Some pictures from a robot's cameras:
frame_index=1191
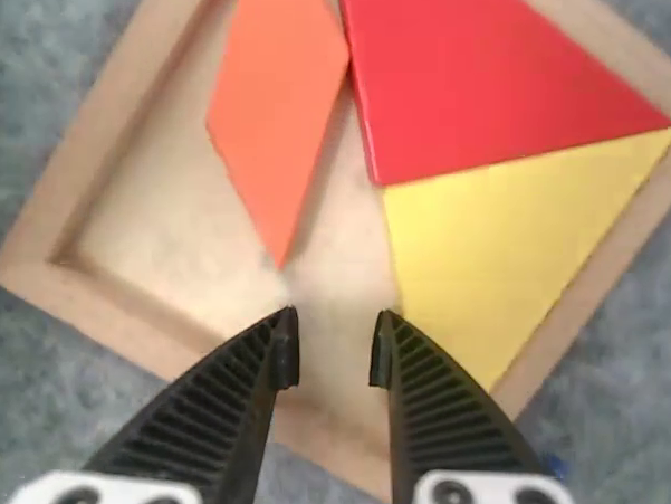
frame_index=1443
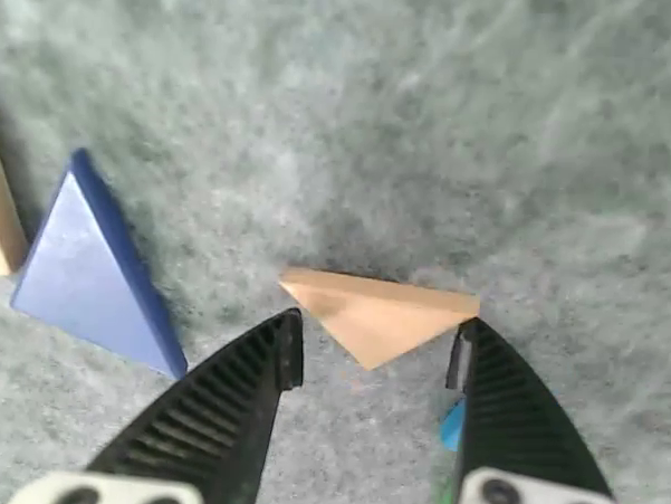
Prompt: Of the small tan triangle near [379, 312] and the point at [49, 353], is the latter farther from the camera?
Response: Yes.

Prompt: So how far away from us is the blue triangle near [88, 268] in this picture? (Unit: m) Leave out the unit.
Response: 0.124

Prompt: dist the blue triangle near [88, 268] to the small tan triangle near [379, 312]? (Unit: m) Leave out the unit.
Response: 0.072

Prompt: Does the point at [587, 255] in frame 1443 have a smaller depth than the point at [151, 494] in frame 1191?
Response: No.

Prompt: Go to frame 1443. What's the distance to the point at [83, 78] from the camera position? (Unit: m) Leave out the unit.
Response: 0.106

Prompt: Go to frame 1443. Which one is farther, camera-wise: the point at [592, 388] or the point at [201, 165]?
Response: point at [592, 388]

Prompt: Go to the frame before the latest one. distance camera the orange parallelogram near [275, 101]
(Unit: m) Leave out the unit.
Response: 0.110

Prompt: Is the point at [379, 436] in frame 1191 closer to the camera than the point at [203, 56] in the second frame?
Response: No.

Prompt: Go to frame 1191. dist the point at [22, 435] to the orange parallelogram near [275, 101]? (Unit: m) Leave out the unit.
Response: 0.104

